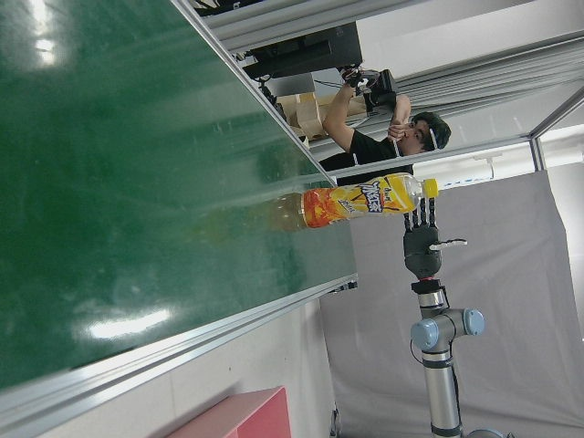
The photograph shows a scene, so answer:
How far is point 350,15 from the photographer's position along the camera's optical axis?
1.854 feet

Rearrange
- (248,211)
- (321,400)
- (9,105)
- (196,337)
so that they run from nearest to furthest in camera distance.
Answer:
(9,105), (196,337), (248,211), (321,400)

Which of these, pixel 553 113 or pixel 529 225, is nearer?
pixel 553 113

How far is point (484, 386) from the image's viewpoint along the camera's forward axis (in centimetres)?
152.3

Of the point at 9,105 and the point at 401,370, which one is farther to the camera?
the point at 401,370

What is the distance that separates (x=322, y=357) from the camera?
1.569 metres

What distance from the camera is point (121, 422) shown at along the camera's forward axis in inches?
19.20

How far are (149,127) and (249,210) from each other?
0.180m

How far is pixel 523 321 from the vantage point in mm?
1503

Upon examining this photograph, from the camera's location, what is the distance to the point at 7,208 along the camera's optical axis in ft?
0.508

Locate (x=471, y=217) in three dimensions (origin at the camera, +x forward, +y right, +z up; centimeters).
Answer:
(157.6, 66.6, 0.4)

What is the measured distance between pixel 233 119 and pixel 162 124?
0.501ft

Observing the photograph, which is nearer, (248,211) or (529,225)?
(248,211)

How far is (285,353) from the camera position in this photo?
3.677 feet

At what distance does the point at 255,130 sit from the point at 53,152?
0.338 m

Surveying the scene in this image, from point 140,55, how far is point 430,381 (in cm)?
113.2

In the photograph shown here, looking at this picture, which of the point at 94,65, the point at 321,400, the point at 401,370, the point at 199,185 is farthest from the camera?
the point at 401,370

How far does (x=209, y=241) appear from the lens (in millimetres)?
321

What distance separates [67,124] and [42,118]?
0.014 metres

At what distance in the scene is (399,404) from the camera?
1586mm

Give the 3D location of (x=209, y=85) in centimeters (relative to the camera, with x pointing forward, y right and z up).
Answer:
(37.5, -7.5, 11.9)

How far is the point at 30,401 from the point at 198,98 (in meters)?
0.254

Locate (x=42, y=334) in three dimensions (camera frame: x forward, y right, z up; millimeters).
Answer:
(161, -96, -44)
